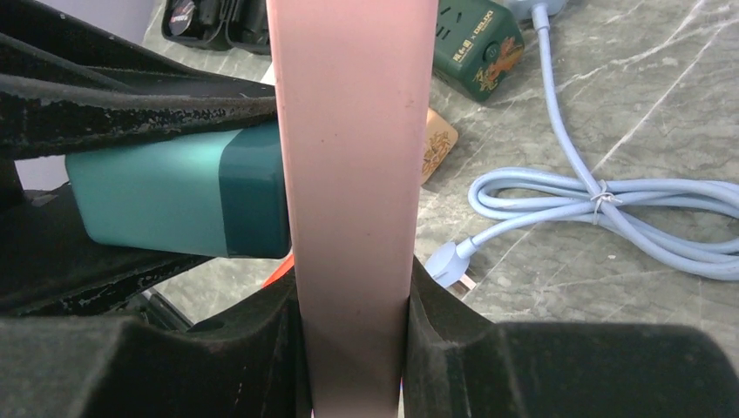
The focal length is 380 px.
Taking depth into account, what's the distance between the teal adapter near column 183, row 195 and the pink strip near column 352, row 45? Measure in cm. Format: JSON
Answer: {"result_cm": 4.6}
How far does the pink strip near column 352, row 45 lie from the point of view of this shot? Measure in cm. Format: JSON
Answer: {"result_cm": 6.0}
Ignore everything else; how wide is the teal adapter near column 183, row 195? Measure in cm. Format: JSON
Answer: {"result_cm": 2.4}
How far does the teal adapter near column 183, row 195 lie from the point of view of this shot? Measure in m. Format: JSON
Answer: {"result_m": 0.077}
